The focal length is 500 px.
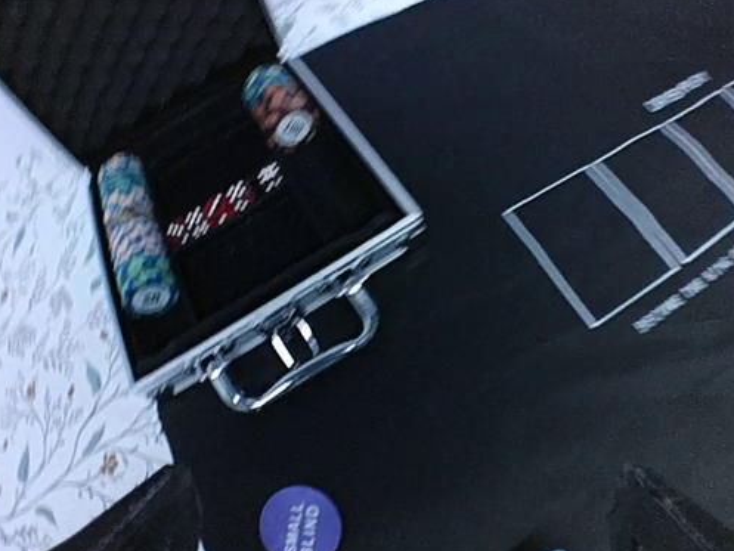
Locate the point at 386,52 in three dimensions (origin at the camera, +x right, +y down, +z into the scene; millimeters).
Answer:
(15, -195, 412)

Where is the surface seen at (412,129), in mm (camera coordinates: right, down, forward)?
(34, -109, 363)

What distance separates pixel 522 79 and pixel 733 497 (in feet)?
1.085

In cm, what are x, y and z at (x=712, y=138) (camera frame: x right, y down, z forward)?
(25.7, -10.0, 30.3)

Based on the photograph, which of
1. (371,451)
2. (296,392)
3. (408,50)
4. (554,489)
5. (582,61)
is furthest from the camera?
(408,50)

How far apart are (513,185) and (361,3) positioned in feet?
0.908

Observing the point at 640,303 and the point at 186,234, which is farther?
the point at 186,234

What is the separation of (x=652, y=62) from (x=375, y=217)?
27.9cm

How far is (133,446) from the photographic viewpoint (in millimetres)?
297

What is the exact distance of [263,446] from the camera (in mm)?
280

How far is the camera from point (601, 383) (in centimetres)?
25.3

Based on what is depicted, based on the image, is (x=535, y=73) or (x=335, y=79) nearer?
(x=535, y=73)

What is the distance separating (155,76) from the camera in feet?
1.167

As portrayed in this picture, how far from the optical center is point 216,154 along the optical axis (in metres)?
0.376

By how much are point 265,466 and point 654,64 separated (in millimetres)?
419

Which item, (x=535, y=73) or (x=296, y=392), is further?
(x=535, y=73)

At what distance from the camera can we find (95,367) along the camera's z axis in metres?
0.332

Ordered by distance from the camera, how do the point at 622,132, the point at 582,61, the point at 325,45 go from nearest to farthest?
1. the point at 622,132
2. the point at 582,61
3. the point at 325,45

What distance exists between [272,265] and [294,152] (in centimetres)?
8.8

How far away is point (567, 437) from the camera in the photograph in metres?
0.245

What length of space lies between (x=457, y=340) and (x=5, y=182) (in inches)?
20.60

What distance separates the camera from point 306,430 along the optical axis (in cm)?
27.9

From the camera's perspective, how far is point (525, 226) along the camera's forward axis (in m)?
0.307
